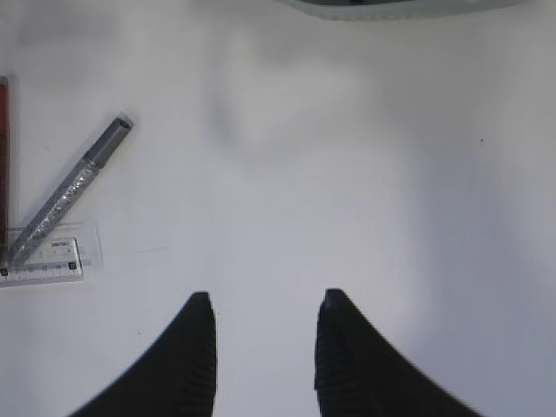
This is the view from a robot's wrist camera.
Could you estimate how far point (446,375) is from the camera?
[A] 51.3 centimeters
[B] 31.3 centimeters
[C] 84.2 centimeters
[B]

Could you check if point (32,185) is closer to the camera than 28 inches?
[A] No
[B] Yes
[B]

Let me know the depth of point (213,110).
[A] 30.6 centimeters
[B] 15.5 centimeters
[A]

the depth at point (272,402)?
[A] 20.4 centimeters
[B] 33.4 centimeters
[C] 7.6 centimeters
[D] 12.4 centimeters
[B]

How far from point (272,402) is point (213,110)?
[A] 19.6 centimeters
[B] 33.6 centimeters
[A]

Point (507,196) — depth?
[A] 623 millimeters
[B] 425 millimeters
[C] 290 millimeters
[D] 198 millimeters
[C]

